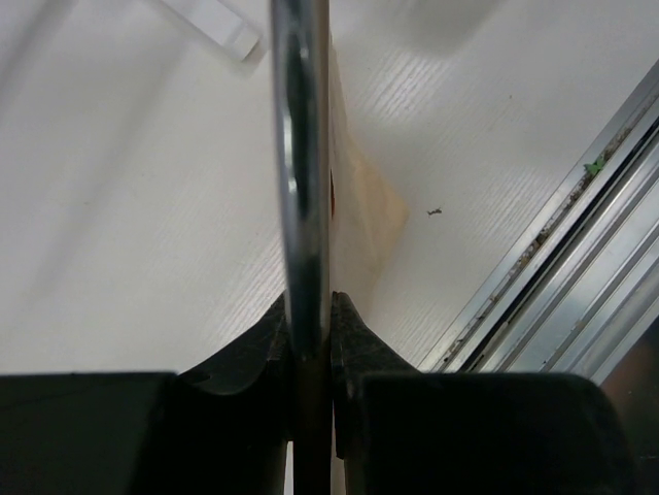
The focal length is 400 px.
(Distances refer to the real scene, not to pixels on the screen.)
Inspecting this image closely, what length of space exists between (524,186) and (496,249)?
59 mm

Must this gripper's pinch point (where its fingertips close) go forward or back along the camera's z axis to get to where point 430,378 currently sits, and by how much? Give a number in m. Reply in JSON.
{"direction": "back", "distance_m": 0.115}

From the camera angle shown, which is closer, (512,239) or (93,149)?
(512,239)

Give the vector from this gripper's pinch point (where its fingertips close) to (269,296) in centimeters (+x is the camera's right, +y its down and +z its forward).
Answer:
(-5.2, 2.3, 21.8)

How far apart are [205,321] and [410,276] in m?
0.19

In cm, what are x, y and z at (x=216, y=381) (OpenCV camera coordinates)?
(-2.0, 2.2, 7.0)

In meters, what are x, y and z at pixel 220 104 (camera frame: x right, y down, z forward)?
(-0.101, -0.134, 0.363)

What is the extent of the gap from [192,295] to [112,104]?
0.19m

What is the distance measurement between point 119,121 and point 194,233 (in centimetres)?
12.6

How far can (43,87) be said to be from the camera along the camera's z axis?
37.7 cm

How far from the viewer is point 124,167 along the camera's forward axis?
374 mm

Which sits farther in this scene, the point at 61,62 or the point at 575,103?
the point at 61,62

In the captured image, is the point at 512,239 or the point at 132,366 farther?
the point at 132,366

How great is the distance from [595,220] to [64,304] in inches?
19.34

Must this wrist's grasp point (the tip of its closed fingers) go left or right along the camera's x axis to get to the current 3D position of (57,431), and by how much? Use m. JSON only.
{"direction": "left", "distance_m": 0.016}

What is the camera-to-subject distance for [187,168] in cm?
36.9

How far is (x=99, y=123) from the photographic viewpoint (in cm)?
37.4

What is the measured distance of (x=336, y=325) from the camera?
10.6 centimetres

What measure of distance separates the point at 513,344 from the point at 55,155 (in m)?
0.46

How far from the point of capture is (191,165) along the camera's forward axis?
368 mm

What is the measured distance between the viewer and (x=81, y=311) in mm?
384

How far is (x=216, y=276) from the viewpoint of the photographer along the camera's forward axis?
371 millimetres

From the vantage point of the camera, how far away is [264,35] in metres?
0.36

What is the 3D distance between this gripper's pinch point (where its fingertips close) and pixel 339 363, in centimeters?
6.8

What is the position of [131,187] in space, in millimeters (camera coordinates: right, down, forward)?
(-188, -62, 374)
